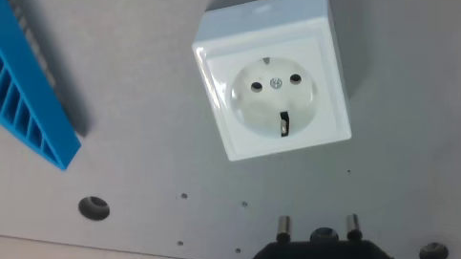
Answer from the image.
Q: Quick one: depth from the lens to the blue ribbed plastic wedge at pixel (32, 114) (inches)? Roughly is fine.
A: The camera is 11 in from the blue ribbed plastic wedge at pixel (32, 114).
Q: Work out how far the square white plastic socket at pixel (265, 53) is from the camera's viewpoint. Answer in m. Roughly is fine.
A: Roughly 0.25 m from the viewpoint.
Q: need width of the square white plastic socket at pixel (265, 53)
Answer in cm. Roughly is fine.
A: It measures about 6 cm.
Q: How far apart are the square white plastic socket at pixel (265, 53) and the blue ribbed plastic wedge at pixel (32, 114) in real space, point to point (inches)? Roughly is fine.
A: approx 5 in
